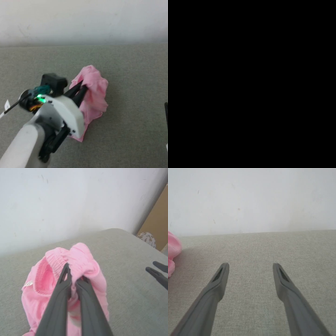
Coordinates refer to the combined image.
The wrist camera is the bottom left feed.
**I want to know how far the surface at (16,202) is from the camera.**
about 0.398 metres

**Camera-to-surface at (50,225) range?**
about 0.537 metres

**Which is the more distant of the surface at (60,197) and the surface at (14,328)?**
the surface at (60,197)

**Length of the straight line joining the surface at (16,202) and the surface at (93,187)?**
about 0.343 metres

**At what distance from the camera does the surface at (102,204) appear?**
about 0.643 metres

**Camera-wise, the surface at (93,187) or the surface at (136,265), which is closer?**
the surface at (136,265)

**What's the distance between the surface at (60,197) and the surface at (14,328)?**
about 0.470 metres

